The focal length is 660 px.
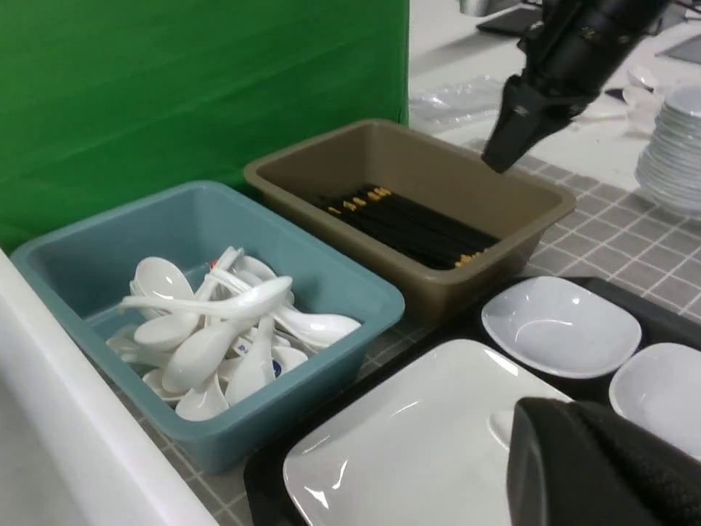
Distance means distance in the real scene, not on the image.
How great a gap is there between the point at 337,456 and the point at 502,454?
132 millimetres

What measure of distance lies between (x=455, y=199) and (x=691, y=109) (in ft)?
0.95

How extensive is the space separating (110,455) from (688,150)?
28.01 inches

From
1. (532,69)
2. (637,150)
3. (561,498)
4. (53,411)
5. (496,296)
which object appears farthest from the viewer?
(637,150)

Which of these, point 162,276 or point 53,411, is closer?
point 53,411

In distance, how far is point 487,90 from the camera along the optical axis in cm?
122.8

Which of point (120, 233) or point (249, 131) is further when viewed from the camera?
point (249, 131)

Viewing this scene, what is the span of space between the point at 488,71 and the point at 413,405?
0.93 meters

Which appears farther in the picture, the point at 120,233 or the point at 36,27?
the point at 120,233

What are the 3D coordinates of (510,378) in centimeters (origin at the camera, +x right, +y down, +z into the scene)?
(13.9, 10.0, 58.1)

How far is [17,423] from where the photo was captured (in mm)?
544

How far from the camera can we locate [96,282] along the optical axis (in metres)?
0.66

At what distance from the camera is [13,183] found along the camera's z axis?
58.2cm

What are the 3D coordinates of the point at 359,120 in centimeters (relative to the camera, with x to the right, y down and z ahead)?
(1.2, -18.9, 87.9)

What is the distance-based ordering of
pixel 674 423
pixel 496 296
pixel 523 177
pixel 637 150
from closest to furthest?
pixel 674 423 < pixel 496 296 < pixel 523 177 < pixel 637 150

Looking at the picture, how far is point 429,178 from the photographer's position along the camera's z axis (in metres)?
0.84

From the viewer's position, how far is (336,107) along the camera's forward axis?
839mm

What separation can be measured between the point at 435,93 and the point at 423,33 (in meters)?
0.38

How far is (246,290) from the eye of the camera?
59.6cm

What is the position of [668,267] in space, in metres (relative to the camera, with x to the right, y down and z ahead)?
(0.352, 0.005, 0.755)

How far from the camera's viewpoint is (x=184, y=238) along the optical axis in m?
0.72

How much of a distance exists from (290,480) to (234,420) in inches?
2.94

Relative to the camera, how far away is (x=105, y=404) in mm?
376
